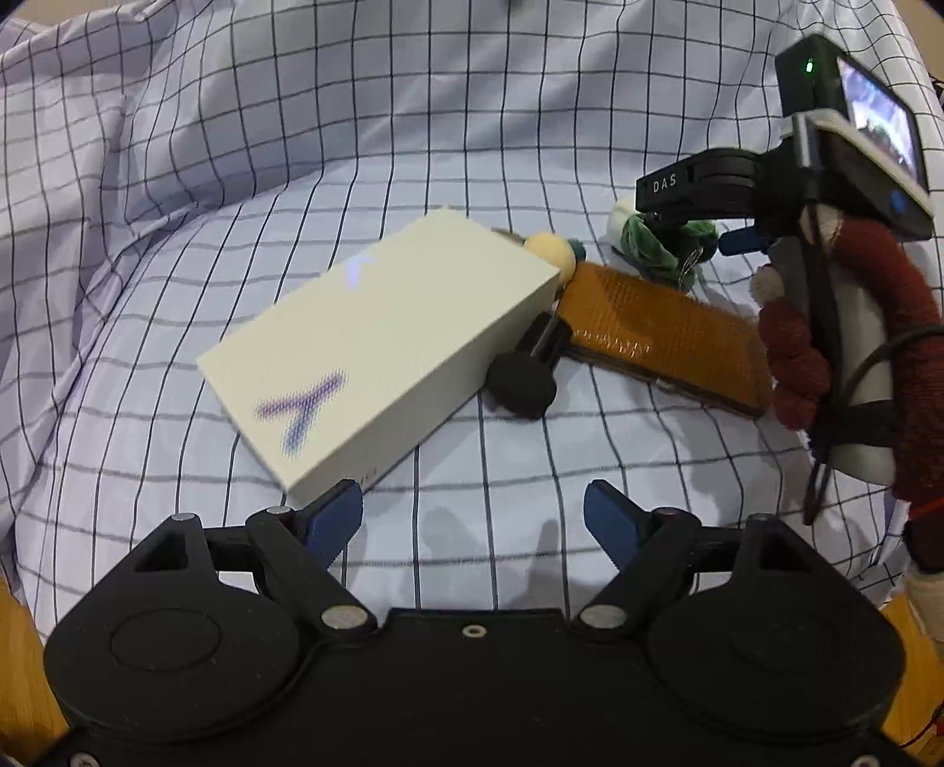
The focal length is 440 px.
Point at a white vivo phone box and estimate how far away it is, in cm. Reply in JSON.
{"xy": [342, 376], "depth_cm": 18.5}
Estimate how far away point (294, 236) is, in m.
0.321
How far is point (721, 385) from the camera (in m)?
0.237
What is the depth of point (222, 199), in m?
0.346
